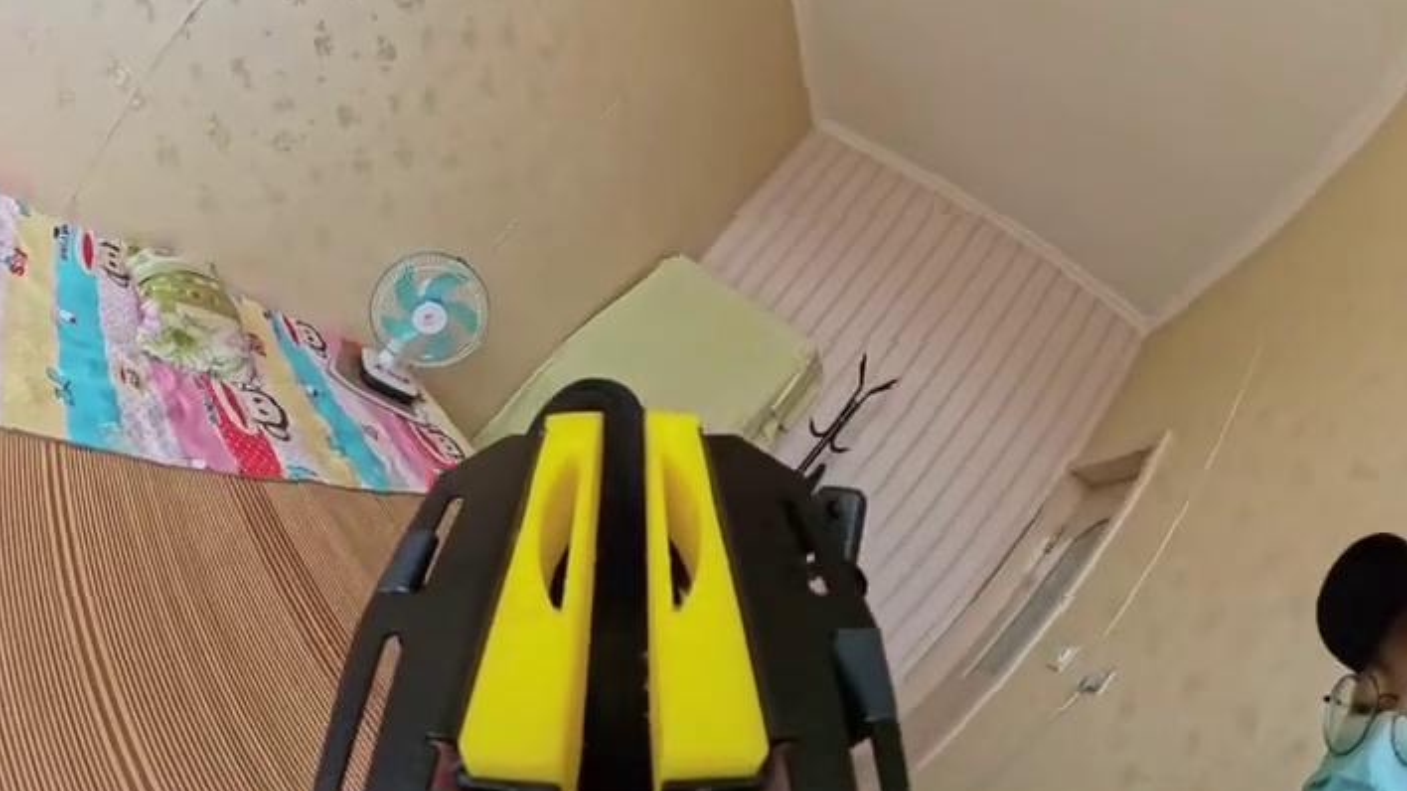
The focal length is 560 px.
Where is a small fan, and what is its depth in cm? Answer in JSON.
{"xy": [428, 316], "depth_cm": 140.8}
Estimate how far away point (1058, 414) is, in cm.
214.0
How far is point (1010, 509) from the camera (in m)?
2.147
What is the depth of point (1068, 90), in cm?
139.6
